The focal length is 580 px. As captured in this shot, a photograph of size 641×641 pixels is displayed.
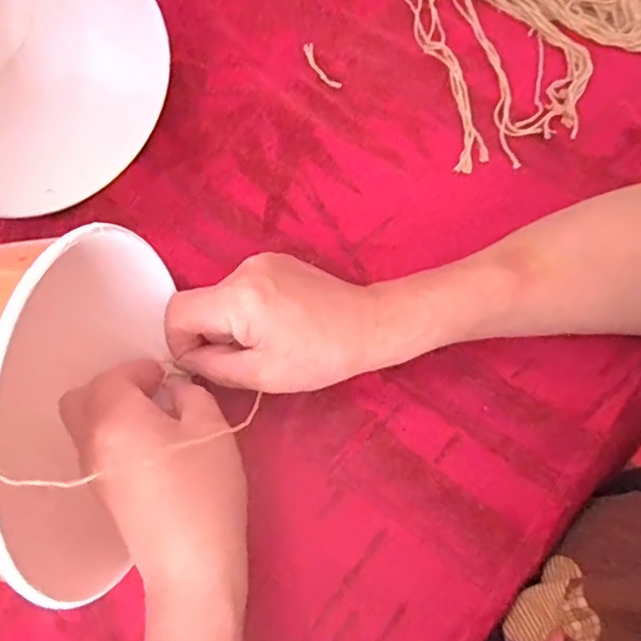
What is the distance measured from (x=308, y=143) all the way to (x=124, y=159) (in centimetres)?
12.6

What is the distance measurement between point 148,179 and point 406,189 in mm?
175

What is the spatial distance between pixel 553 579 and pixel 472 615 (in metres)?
0.046

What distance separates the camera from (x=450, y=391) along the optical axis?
343mm

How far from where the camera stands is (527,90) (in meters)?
0.414

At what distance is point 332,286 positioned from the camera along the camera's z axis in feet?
1.021

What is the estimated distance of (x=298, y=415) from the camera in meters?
0.343

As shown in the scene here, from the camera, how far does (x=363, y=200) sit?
0.391 metres

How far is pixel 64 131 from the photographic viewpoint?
402 mm

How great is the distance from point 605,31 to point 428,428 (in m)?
0.323

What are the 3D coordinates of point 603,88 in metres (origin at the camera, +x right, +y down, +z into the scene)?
(0.200, -0.164, 0.412)

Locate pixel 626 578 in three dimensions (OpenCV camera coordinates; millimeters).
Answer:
(140, 118, 263)

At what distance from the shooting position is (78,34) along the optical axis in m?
0.408

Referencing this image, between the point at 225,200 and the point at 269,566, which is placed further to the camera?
the point at 225,200

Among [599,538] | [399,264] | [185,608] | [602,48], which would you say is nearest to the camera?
[185,608]

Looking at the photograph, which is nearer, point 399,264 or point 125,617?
point 125,617

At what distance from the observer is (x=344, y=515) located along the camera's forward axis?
323 mm

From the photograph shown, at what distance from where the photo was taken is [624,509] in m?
0.307

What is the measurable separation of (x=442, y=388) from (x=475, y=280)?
74 mm

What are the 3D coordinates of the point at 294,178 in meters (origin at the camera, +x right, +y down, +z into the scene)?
(-0.018, -0.097, 0.399)

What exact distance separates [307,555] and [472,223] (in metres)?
0.231

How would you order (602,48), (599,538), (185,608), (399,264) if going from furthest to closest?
(602,48) → (399,264) → (599,538) → (185,608)

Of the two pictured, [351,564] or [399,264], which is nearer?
[351,564]
